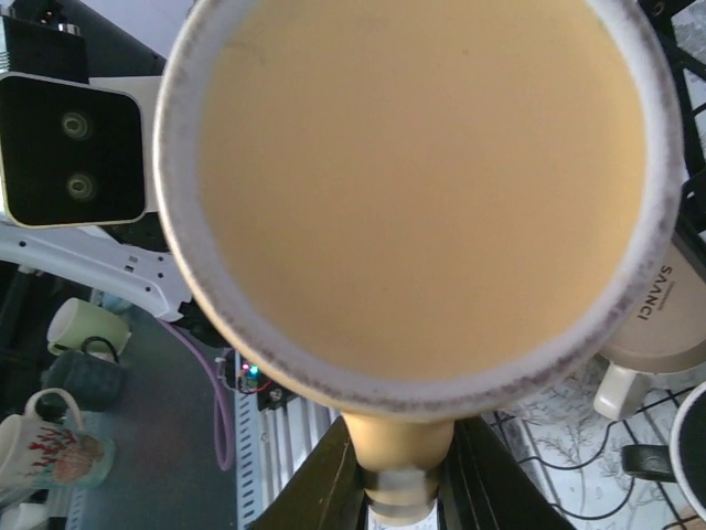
Out of the spot at column 56, row 159 and the spot at column 610, row 350, which is closer in? The spot at column 56, row 159.
Depth estimate for the spot at column 136, row 300, please. 51.4 centimetres.
Give the depth of the spot at column 673, row 338 relative to the camera. 25.4 centimetres.
Range to the spot at column 520, row 33? 5.5 centimetres.
Let me know the depth of the spot at column 280, row 453. 55.3 centimetres.
Estimate how far from the lens the spot at column 39, row 113 is. 14.7 centimetres.
